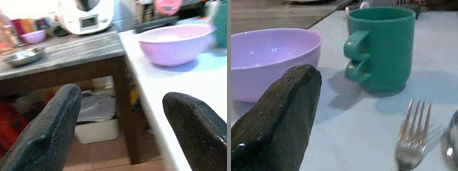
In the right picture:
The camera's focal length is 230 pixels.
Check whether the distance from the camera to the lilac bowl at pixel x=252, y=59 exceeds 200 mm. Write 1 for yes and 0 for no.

1

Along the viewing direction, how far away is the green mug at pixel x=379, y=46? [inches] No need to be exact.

approximately 10 in

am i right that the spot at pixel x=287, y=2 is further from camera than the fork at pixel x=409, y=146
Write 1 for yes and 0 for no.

1

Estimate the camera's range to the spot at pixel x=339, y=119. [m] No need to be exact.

approximately 0.26 m

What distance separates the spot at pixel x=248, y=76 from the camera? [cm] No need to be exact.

approximately 24 cm

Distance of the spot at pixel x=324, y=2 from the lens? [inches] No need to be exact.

approximately 34 in

